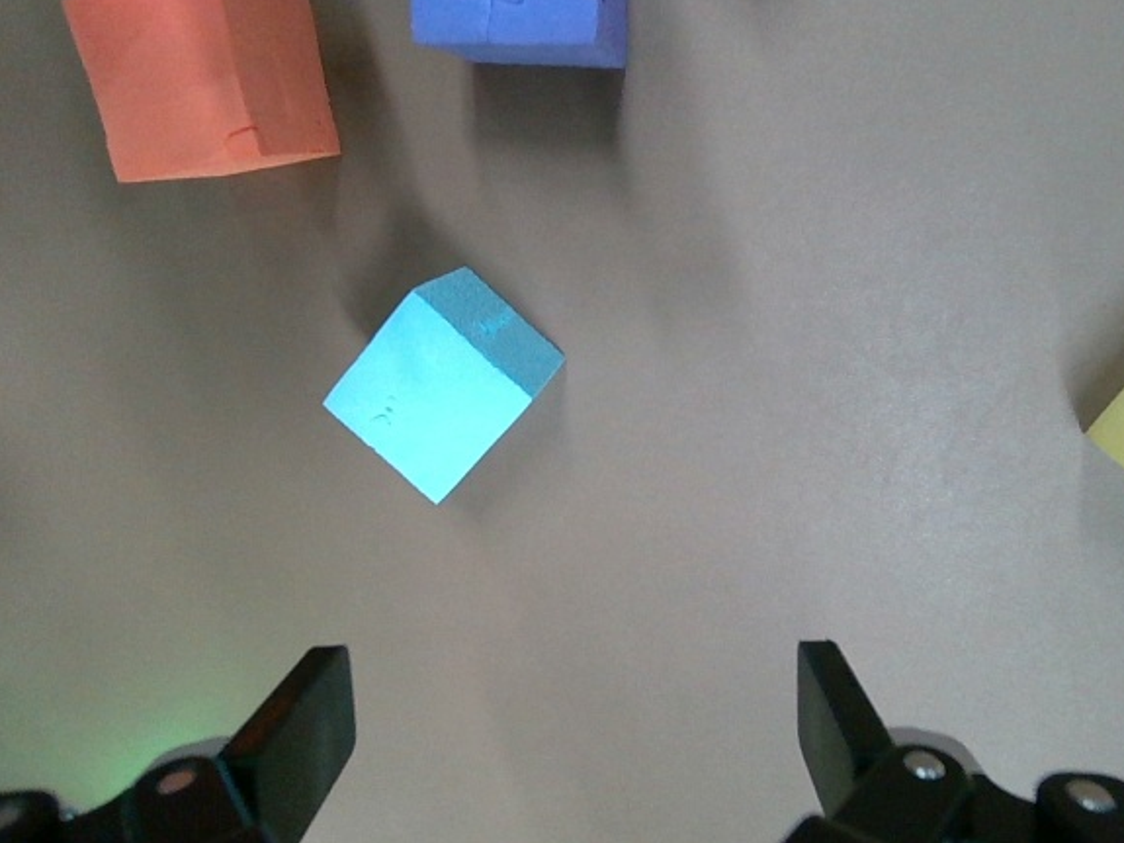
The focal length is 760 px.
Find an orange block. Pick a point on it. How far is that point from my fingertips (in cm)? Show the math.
Where the fingertips would meet: pixel (576, 654), depth ≈ 16.4 cm
Orange block: pixel (202, 63), depth ≈ 25.6 cm
Forward = object depth - fingertip depth = 25.6 - 16.4 = 9.2 cm
Right of the fingertips ≈ -13.4 cm
Down from the fingertips ≈ -16.7 cm
Distance = √(forward² + right² + down²) = √(9.2² + (-13.4)² + (-16.7)²) = 23.3 cm
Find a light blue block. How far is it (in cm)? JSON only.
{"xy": [454, 366], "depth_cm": 27.1}
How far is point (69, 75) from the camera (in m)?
0.325
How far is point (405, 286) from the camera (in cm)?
32.9
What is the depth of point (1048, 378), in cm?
30.1
